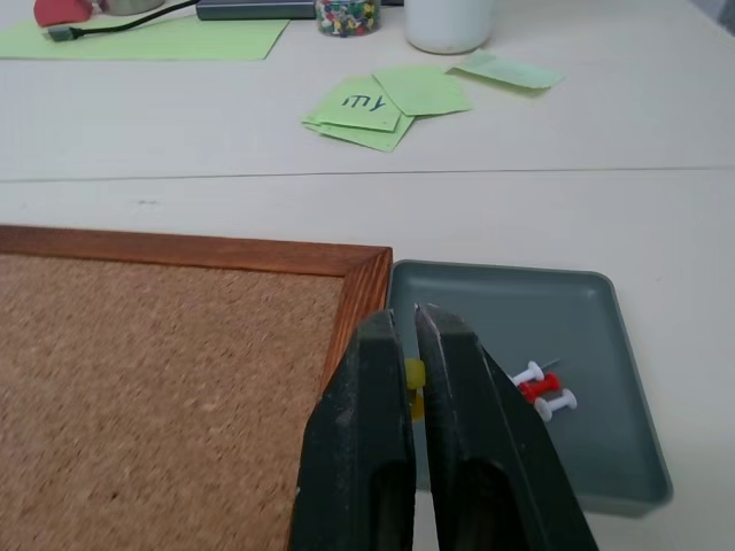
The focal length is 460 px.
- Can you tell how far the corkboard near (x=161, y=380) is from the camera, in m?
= 0.167
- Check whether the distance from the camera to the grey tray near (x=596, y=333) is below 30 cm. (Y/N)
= Y
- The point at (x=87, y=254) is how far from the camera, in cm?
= 21.6
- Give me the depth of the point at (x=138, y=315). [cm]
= 18.9
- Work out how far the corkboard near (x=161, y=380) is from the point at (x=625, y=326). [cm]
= 18.9
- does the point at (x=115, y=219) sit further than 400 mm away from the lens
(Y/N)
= N
